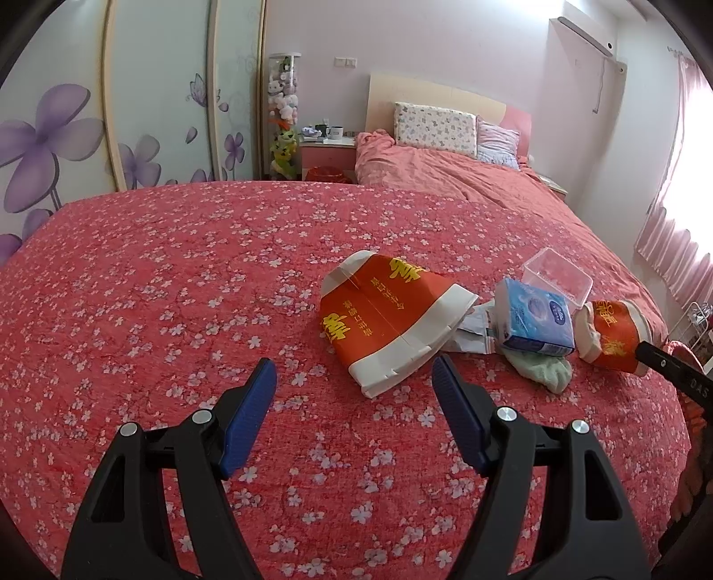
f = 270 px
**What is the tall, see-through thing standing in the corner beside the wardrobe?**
It's a tall clear display column filled with what look like stuffed toys.

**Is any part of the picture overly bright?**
Yes, the window on the right is washed out by bright daylight.

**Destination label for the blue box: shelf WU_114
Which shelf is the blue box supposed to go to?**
The blue box is supposed to go to shelf WU_114.

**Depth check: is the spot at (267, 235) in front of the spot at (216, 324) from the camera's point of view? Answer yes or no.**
No.

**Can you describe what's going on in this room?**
This is a bedroom with a bed against the far wall and a red floral cover spread across the foreground. A few loose items, including crumpled red and white paper packaging and a blue box, lie on the cover. Black gripper jaws with blue pads reach in from the bottom of the view.

